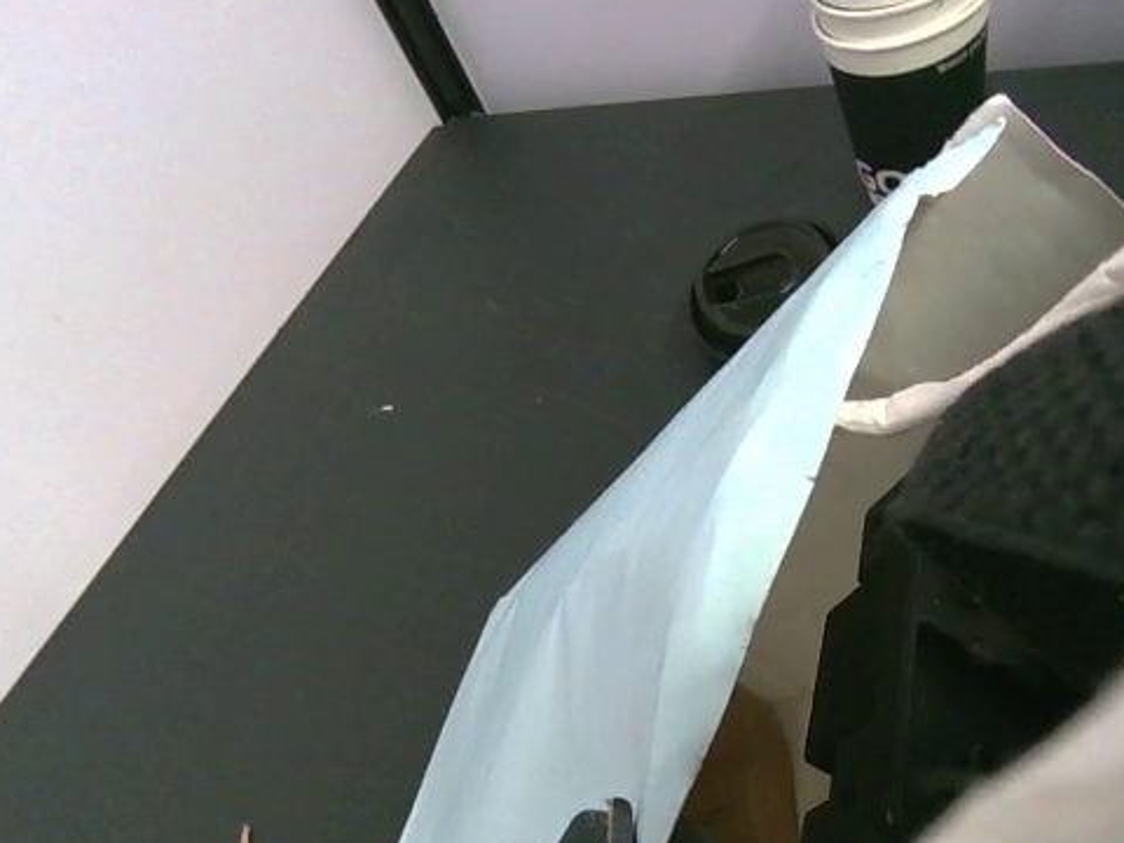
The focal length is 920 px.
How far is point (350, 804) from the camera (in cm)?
42.8
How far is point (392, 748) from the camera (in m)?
0.438
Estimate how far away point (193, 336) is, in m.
0.652
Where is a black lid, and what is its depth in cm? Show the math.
Location: (764, 261)
Edge pixels: (699, 327), (803, 223)
Apparent span = √((803 - 699)² + (327 - 223)²) = 147 px
Real span ≈ 7.6 cm
Distance from the camera = focal length × real span / apparent span = 920 × 7.6 / 147 = 47.6 cm
